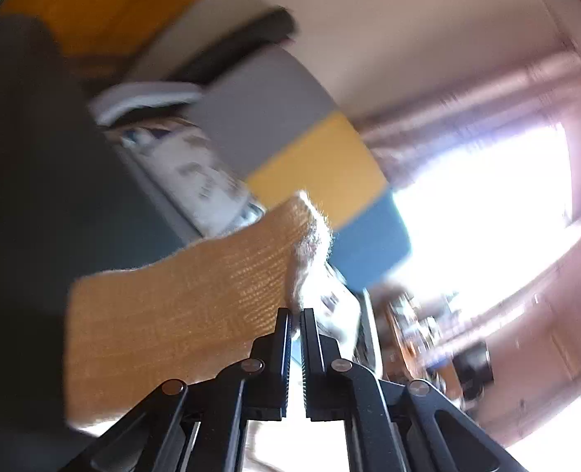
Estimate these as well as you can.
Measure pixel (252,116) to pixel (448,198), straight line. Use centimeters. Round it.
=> 116
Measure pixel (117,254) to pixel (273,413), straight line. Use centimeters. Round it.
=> 31
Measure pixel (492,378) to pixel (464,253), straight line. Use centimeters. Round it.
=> 179
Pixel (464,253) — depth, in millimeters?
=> 1438
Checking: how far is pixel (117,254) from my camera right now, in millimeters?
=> 272
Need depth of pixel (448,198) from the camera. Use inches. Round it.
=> 50
